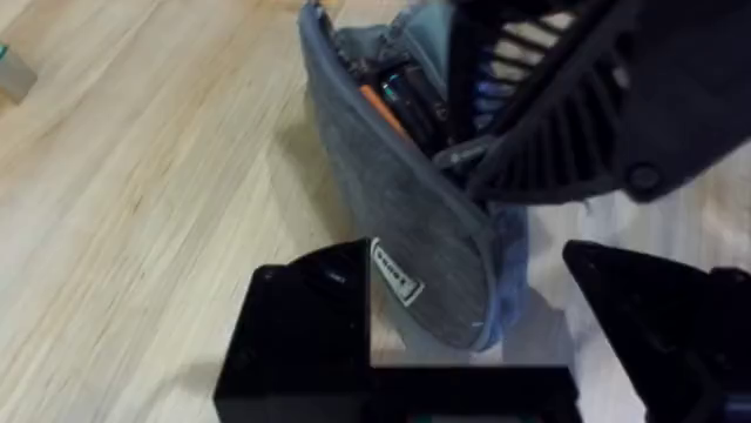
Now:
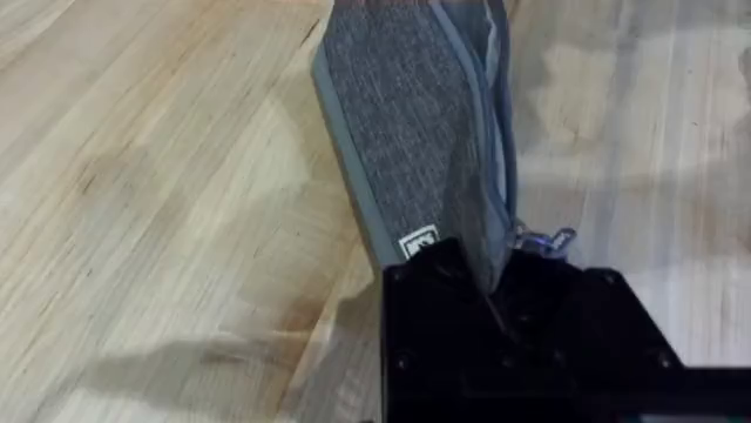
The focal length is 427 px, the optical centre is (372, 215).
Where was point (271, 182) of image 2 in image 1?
[286, 191]
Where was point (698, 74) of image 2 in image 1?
hidden
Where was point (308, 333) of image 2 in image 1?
hidden
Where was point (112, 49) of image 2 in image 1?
[150, 90]
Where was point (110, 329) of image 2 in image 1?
[161, 320]
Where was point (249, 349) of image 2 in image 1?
hidden
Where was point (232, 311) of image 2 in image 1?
hidden
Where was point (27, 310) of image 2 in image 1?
[97, 307]
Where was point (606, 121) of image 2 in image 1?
hidden
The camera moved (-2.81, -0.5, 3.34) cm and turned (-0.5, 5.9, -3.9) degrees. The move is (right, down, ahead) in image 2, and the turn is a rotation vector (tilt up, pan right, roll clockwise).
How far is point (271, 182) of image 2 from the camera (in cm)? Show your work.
Match in image 1: (286, 191)
Lens distortion: small
Corrected for the turn = (286, 191) rotated by (0.5, -5.9, 3.9) degrees = (241, 179)
Parallax in x = 241 - 271 = -30 px
Pixels from centre = 241 - 372 = -131 px
Depth = (focal length * move right - pixels from centre * move ahead) / parallax = (427 * (-2.81) - (-131) * 3.34) / (-30) = (-1199.87 - (-437.54)) / (-30) = -762.33 / (-30) = 25.4 cm
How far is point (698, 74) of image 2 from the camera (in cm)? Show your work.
Match in image 1: hidden, so can't triangulate
Estimated depth ≈ 38.1 cm
